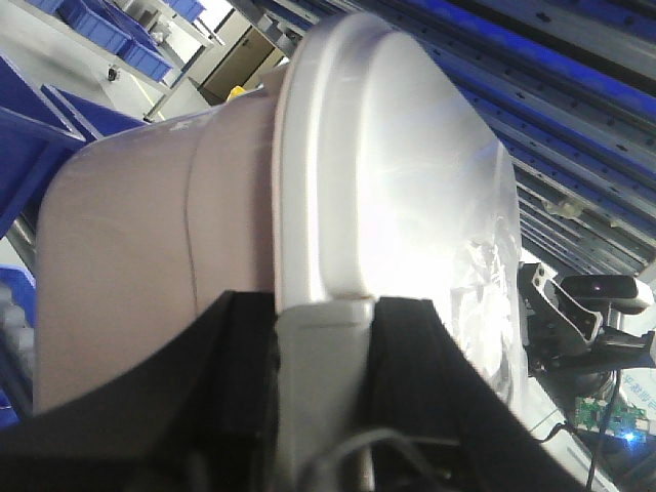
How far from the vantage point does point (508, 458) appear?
0.214 ft

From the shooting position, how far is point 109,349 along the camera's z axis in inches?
6.36

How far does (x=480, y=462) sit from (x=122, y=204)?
0.134 m

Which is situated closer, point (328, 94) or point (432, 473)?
point (432, 473)

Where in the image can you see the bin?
(145,59)

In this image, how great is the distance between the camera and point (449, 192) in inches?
7.49

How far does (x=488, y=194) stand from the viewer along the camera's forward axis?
0.758 feet

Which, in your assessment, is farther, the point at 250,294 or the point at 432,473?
the point at 250,294

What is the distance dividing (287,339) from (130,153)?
0.103m

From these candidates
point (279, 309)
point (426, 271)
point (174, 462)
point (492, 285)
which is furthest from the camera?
point (492, 285)

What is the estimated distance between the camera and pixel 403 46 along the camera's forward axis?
0.156 metres

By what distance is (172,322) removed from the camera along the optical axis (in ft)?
0.496

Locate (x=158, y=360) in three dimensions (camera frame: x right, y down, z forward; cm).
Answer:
(-2.6, 2.3, 8.5)

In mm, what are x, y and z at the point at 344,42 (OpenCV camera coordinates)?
(8, -49, 139)

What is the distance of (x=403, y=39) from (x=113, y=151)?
0.108m

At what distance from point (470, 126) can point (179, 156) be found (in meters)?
0.123

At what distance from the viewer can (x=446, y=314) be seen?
181 mm

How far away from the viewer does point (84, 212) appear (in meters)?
0.170
